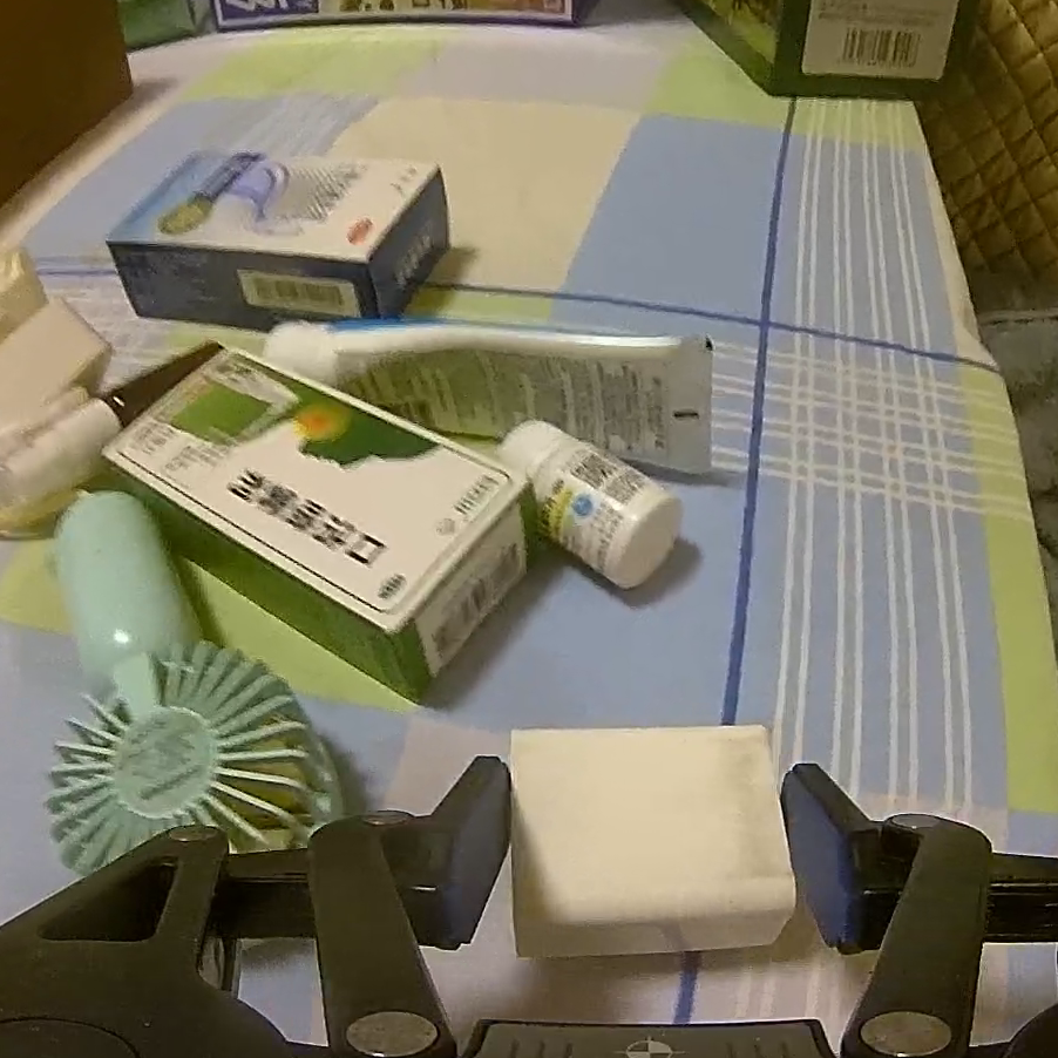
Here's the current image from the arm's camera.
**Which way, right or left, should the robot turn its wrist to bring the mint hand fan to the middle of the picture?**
left

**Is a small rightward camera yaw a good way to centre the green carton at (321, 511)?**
no

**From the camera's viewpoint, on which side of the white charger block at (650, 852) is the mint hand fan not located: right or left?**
right

